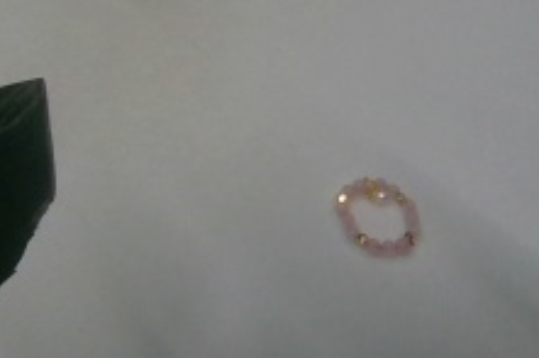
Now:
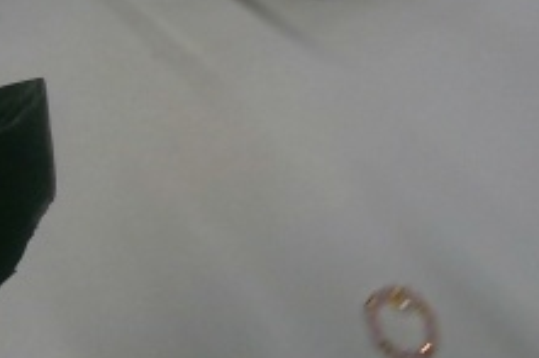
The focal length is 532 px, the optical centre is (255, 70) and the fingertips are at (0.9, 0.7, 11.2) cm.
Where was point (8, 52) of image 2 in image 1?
out of view
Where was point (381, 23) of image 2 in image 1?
out of view
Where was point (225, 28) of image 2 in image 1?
out of view
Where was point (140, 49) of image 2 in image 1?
out of view
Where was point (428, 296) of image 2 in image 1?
[405, 190]
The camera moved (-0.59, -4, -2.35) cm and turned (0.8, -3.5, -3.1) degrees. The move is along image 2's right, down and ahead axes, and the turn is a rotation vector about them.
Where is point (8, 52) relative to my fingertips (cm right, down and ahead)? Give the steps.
In image 1: out of view, so can't triangulate
Depth by eye ≈ 29.9 cm
Right of the camera = (x - centre x) · depth / focal length = (8 - 255) · 29.9 / 532 = -13.9 cm
Down from the camera = (y - centre y) · depth / focal length = (52 - 70) · 29.9 / 532 = -1.0 cm
From the fingertips = (right, down, depth) - fingertips = (-13.9, -1.0, 29.9) - (0.9, 0.7, 11.2) = (-14.8, -1.7, 18.7) cm
If I closed now, would that point be between the fingertips? no
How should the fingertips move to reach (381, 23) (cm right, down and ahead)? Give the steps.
In image 1: out of view, so can't triangulate
Depth by eye ≈ 32.7 cm
Right of the camera = (x - centre x) · depth / focal length = (381 - 255) · 32.7 / 532 = 7.7 cm
Down from the camera = (y - centre y) · depth / focal length = (23 - 70) · 32.7 / 532 = -2.9 cm
From the fingertips = (right, down, depth) - fingertips = (7.7, -2.9, 32.7) - (0.9, 0.7, 11.2) = (6.8, -3.6, 21.5) cm
If I closed now, would that point be between the fingertips? no
